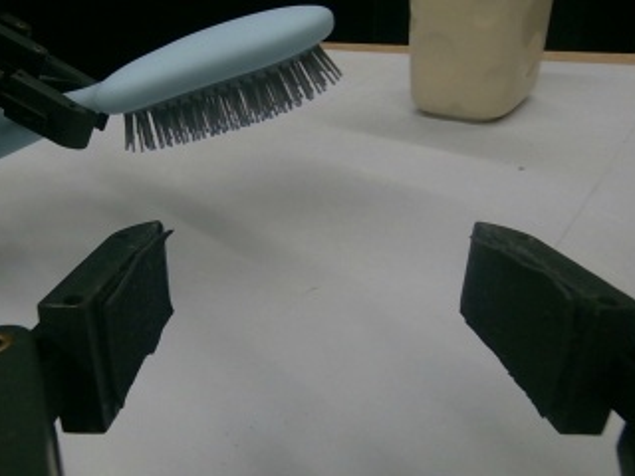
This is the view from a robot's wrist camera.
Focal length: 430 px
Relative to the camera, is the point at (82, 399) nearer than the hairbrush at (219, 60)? Yes
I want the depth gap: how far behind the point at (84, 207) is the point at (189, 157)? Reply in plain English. I'd say 4.8 cm.
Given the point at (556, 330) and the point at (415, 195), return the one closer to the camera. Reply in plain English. The point at (556, 330) is nearer the lens.
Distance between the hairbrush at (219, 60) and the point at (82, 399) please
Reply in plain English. Around 15.6 cm.
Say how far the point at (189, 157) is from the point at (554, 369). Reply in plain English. About 33.3 cm, straight-line.
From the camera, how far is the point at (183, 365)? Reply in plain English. 18.3 cm or so.
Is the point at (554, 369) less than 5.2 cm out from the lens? No
